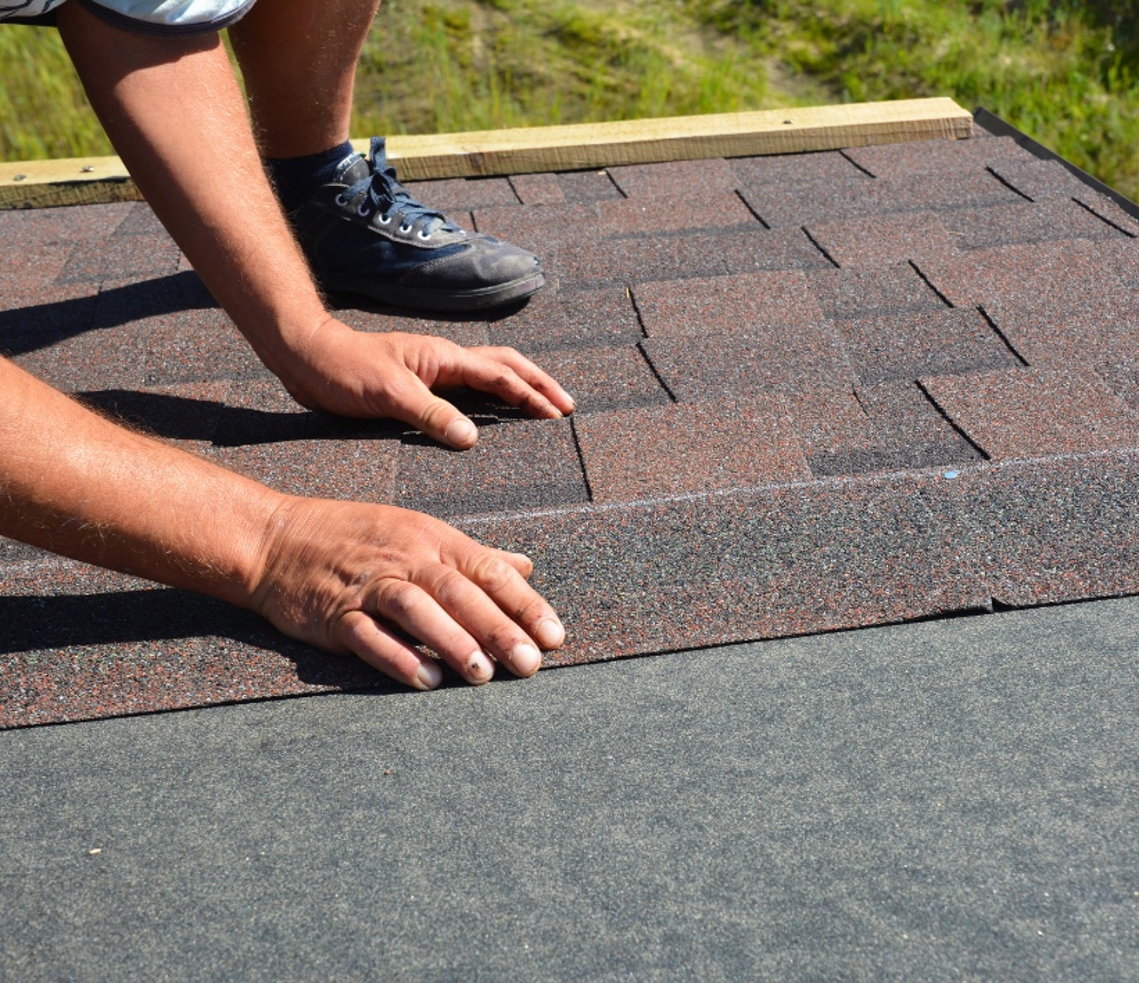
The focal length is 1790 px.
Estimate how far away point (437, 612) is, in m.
1.271
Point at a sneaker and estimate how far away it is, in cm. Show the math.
Position in the image: (405, 246)
Endpoints: (300, 207), (533, 293)
Size in pixels = sqrt((533 - 300)**2 + (293 - 207)**2) = 248 px
Real size ~ 25.0 cm
Depth = focal length * real size / size in pixels = 1790 * 25.0 / 248 = 180.4 cm
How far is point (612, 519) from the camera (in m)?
1.363
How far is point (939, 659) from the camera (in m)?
1.256
